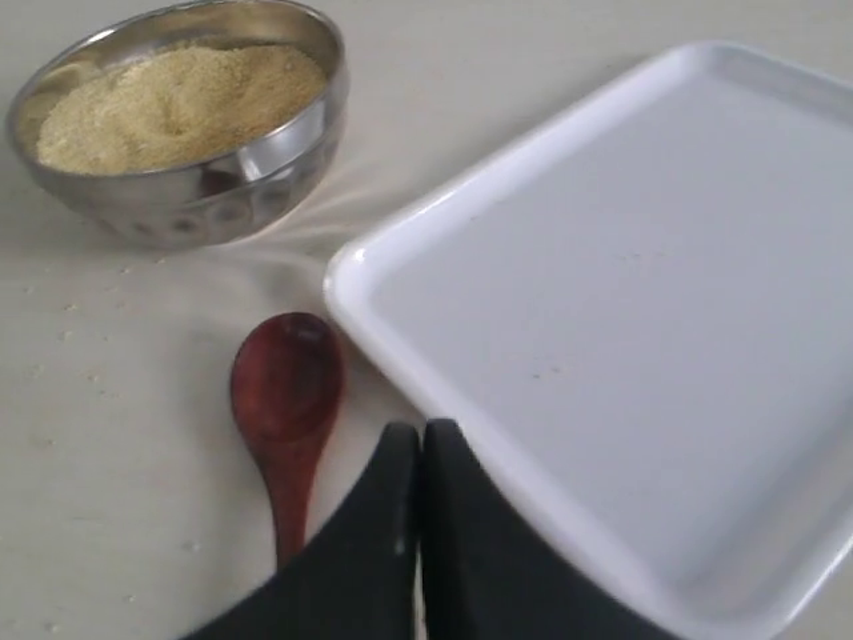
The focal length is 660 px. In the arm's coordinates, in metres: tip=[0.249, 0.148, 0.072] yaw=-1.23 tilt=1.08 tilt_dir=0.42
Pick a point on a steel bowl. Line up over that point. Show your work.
Steel bowl: at (220, 199)
Spot straight below the gripper: (461, 611)
Error right in the picture ≈ -0.080 m
Error up in the picture ≈ 0.132 m
Picture right, in the arm's axes = (cos(yaw), sin(yaw)) = (cos(-1.23), sin(-1.23)) = (0.334, -0.942)
Picture up, in the arm's axes = (-sin(yaw), cos(yaw)) = (0.942, 0.334)
Move = error right * picture right + error up * picture up = -0.080 * (0.334, -0.942) + 0.132 * (0.942, 0.334) = (0.098, 0.119) m
New position = tip + move = (0.249, 0.148) + (0.098, 0.119) = (0.347, 0.267) m
Length of the move = sqrt(0.098^2 + 0.119^2) = 0.154 m
Lined up before the move (within 0.02 m)? 0.154 >= 0.02, so no
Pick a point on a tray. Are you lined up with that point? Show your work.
Tray: at (620, 299)
Spot straight below the gripper: (461, 611)
Error right in the picture ≈ 0.066 m
Error up in the picture ≈ 0.112 m
Picture right, in the arm's axes = (cos(yaw), sin(yaw)) = (cos(-1.23), sin(-1.23)) = (0.334, -0.942)
Picture up, in the arm's axes = (-sin(yaw), cos(yaw)) = (0.942, 0.334)
Move = error right * picture right + error up * picture up = 0.066 * (0.334, -0.942) + 0.112 * (0.942, 0.334) = (0.128, -0.025) m
New position = tip + move = (0.249, 0.148) + (0.128, -0.025) = (0.377, 0.123) m
Length of the move = sqrt(0.128^2 + (-0.025)^2) = 0.130 m
Lined up (within 0.02 m)? 0.130 >= 0.02, so no
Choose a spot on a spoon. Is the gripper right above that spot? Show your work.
Spoon: at (288, 363)
Spot straight below the gripper: (461, 611)
Error right in the picture ≈ -0.058 m
Error up in the picture ≈ 0.080 m
Picture right, in the arm's axes = (cos(yaw), sin(yaw)) = (cos(-1.23), sin(-1.23)) = (0.334, -0.942)
Picture up, in the arm's axes = (-sin(yaw), cos(yaw)) = (0.942, 0.334)
Move = error right * picture right + error up * picture up = -0.058 * (0.334, -0.942) + 0.080 * (0.942, 0.334) = (0.056, 0.081) m
New position = tip + move = (0.249, 0.148) + (0.056, 0.081) = (0.305, 0.229) m
Length of the move = sqrt(0.056^2 + 0.081^2) = 0.098 m
Lined up (within 0.02 m)? 0.098 >= 0.02, so no
